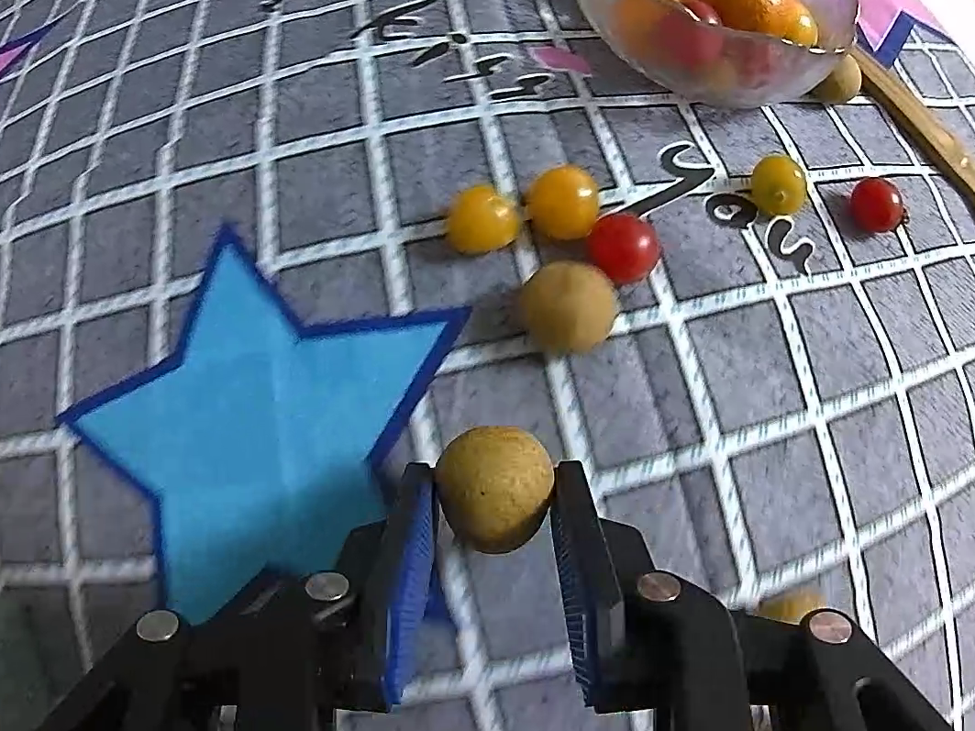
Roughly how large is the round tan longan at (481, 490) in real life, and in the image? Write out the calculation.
Real size ≈ 2.3 cm
Edge pixels: (438, 490), (552, 490)
Apparent size = 552 − 438 = 114 px
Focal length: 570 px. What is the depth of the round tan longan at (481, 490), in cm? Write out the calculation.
Distance = focal length × real size ÷ apparent size = 570 × 2.3 ÷ 114 = 11.5 cm
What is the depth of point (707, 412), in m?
0.154
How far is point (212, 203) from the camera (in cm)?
17.3
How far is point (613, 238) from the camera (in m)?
0.157
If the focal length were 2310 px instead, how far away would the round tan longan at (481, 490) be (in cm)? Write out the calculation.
Distance = focal length × real size ÷ apparent size = 2310 × 2.3 ÷ 114 = 46.6 cm
